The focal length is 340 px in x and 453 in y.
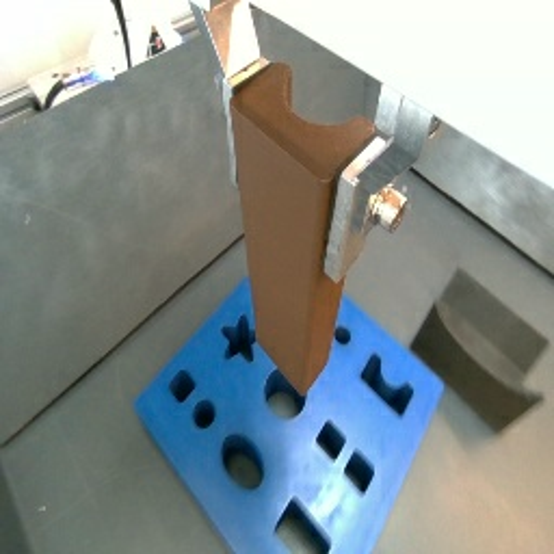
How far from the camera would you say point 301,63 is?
1.645 feet

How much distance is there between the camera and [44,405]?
14.54 inches

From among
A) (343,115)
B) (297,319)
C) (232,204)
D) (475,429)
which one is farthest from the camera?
(343,115)

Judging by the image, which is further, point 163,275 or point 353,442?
point 163,275

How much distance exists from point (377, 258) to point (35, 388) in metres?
0.446

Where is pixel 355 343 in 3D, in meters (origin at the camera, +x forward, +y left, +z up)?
(0.375, -0.095, -0.053)

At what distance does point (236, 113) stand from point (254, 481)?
0.977 ft

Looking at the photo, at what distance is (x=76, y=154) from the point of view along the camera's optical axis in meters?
0.363

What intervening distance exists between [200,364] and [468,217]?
463mm

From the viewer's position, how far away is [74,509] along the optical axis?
0.331 m

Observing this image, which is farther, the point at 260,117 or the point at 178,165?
the point at 178,165

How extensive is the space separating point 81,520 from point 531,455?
0.479 metres

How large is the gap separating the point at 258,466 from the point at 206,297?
182mm

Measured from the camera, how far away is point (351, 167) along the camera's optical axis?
0.114m

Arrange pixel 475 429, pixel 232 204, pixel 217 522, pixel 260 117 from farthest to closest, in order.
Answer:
pixel 232 204 → pixel 475 429 → pixel 217 522 → pixel 260 117

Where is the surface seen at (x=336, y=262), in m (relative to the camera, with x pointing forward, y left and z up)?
(0.131, -0.026, 0.005)

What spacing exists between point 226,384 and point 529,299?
43.5 cm

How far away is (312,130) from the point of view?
0.123 meters

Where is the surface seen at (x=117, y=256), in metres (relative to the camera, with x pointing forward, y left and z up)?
(0.401, 0.181, 0.020)

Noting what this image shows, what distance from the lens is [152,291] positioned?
1.417ft

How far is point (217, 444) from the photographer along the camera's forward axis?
1.042 ft

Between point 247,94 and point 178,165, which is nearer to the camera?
point 247,94

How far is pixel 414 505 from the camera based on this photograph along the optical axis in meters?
0.346
